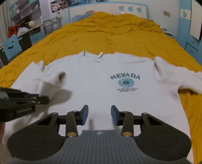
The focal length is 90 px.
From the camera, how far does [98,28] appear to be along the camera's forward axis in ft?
3.297

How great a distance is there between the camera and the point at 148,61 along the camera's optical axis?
35.6cm

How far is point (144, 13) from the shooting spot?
4.137 feet

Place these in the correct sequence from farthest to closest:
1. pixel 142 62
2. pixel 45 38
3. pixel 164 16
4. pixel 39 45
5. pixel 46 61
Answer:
pixel 164 16 > pixel 45 38 > pixel 39 45 > pixel 46 61 > pixel 142 62

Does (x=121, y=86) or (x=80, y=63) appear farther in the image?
(x=80, y=63)

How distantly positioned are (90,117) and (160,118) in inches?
6.12

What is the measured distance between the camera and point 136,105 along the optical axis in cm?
20.8

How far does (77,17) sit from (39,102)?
1.556 metres

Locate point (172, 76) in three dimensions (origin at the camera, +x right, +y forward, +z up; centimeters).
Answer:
(25.1, 25.1, 3.0)

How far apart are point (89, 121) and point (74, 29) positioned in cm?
117.2

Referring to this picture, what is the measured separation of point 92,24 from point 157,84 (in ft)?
4.053

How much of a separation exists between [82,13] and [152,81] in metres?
1.950

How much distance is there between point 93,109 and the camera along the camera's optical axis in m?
0.211

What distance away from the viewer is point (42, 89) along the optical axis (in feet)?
0.651

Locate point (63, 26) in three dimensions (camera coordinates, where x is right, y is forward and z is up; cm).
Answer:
(-49.3, 105.0, 81.0)

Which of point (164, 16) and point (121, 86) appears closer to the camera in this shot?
point (121, 86)

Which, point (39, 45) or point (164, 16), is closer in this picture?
point (39, 45)

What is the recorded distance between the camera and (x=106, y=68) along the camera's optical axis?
342mm

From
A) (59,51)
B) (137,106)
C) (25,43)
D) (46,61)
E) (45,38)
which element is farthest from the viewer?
(25,43)

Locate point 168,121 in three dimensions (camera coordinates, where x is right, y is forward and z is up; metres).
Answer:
(0.150, 0.156, -0.080)

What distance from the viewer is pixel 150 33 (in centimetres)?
75.4

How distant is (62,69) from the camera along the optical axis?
36.5cm

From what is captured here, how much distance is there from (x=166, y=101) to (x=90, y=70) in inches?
10.66
